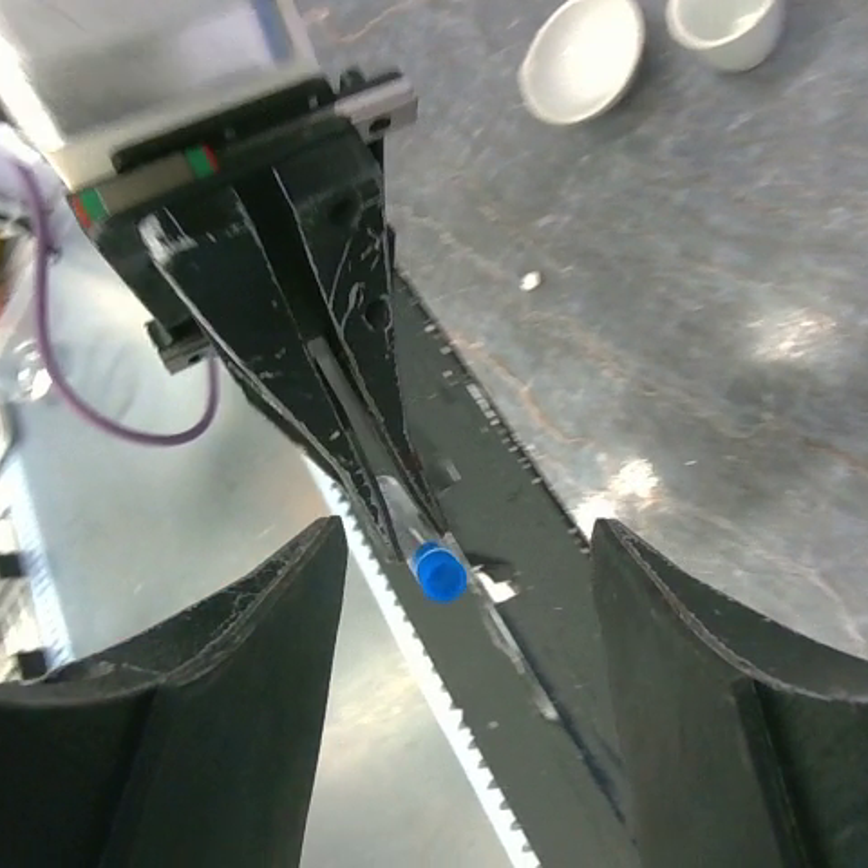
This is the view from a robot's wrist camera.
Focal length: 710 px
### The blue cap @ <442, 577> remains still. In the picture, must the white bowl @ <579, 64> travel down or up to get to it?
down

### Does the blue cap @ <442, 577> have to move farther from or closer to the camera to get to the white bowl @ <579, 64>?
farther

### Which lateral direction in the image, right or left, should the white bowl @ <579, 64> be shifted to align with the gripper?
left

